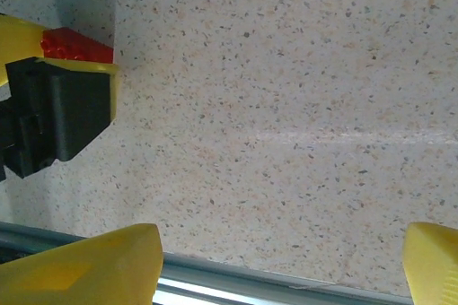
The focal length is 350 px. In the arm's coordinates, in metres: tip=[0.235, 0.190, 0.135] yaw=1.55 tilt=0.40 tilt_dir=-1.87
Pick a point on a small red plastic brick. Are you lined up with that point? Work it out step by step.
Small red plastic brick: pixel (62, 43)
Spot straight below the gripper: (361, 100)
Gap right in the image: about -0.209 m
Gap up in the image: about 0.026 m
Image right, in the arm's axes = (cos(yaw), sin(yaw)) = (cos(1.55), sin(1.55)) = (0.021, 1.000)
Image up, in the arm's axes = (-sin(yaw), cos(yaw)) = (-1.000, 0.021)
Move = gap right * image right + gap up * image up = -0.209 * (0.021, 1.000) + 0.026 * (-1.000, 0.021) = (-0.030, -0.208) m
New position = tip + move = (0.235, 0.190) + (-0.030, -0.208) = (0.205, -0.018) m
Distance to move = sqrt((-0.030)^2 + (-0.208)^2) = 0.210 m
Lined up (within 0.02 m)? 0.210 >= 0.02, so no
